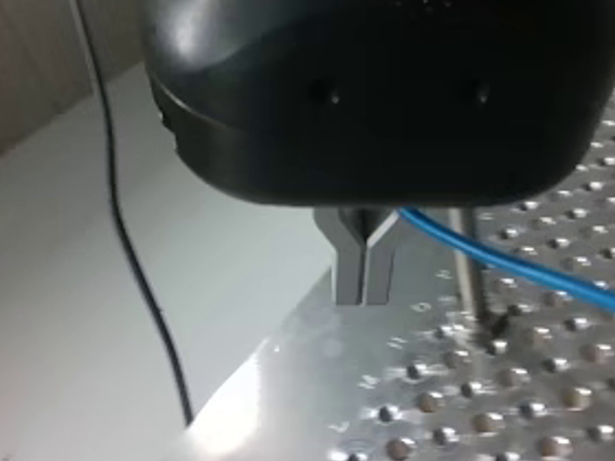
> which of the spot at pixel 3,330 and the spot at pixel 319,380 does the camera see from farther away
The spot at pixel 3,330
> How far back from the lens is the spot at pixel 530,448?
Roughly 19.4 centimeters
> Is the distance from the camera to the spot at pixel 596,413 greater than the distance to the spot at pixel 20,181?
No
> Report the point-to-point distance between the spot at pixel 319,380 and the spot at pixel 20,181.
Roughly 215.5 centimeters
> What's the camera depth reading for the spot at pixel 374,448?
Roughly 20.7 centimeters
> Depth of the spot at pixel 515,328 from the viewer?
Roughly 23.3 centimeters
> What's the as-the-crow-flies distance from the spot at pixel 530,448 to the spot at pixel 596,413?
Roughly 2.3 centimeters
